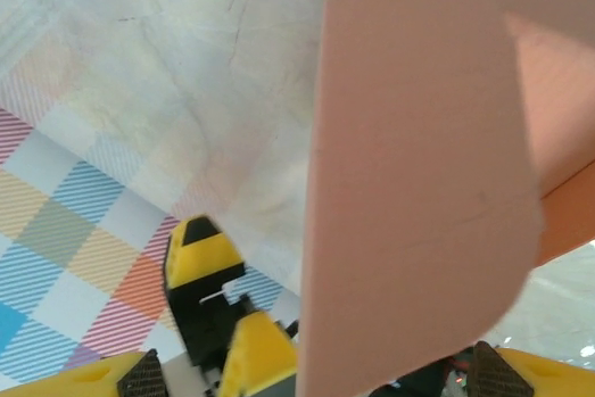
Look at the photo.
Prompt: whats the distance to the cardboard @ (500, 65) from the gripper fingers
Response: Measured from the fingertips, the cardboard @ (500, 65) is 72 mm away.

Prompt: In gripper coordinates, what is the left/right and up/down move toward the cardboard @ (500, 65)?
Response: Aligning the claw with the cardboard @ (500, 65) in the tool frame takes 36 mm right and 58 mm up.

